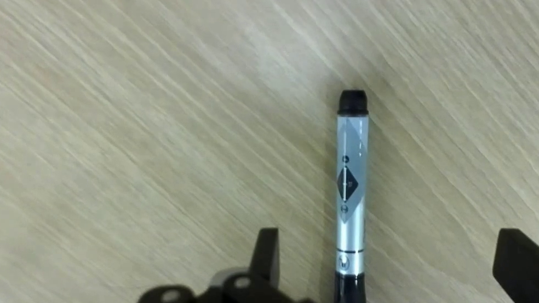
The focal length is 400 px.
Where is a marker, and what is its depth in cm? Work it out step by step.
Position in the image: (352, 119)
Edge pixels: (336, 207), (364, 207)
Size in pixels = 364 − 336 = 28 px
Physical size ≈ 1.5 cm
Depth = focal length × physical size ÷ size in pixels = 400 × 1.5 ÷ 28 = 21.4 cm
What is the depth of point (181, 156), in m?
0.216
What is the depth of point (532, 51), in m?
0.207
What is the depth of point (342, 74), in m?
0.208
